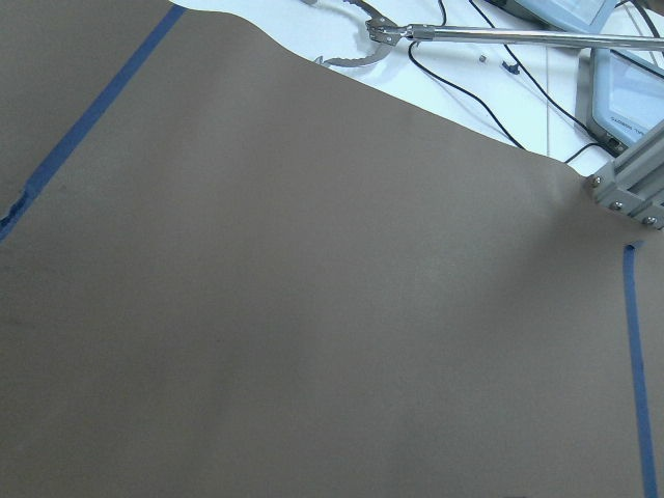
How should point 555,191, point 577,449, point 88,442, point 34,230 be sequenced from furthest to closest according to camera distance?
point 555,191 > point 577,449 > point 34,230 > point 88,442

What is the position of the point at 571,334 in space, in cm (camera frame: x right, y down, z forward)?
(16.2, 5.6, 32.8)

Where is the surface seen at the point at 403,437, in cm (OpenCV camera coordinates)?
(3.8, 10.0, 25.9)

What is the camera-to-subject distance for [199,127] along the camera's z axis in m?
0.32

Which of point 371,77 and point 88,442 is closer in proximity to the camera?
point 88,442

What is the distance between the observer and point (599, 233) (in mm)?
387

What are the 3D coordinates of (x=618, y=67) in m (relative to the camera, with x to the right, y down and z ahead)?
(0.423, -0.272, 0.710)

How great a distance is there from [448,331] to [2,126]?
0.964 ft

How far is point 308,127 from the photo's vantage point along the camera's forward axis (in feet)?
1.16

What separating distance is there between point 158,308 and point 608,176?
1.162 ft

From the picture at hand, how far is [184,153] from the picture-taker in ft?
1.02

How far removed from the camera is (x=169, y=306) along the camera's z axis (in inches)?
10.16

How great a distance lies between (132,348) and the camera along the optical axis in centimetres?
24.2

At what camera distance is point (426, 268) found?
0.32 m

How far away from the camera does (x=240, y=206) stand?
0.990 ft

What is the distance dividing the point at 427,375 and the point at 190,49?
284 millimetres

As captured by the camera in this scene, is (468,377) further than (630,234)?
No

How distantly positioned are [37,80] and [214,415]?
0.782 ft

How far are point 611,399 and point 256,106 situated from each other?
311mm

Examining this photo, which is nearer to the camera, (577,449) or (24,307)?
(24,307)

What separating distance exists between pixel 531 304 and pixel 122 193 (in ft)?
0.90

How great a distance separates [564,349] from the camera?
0.32 metres

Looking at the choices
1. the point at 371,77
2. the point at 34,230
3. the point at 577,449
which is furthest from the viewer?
the point at 371,77
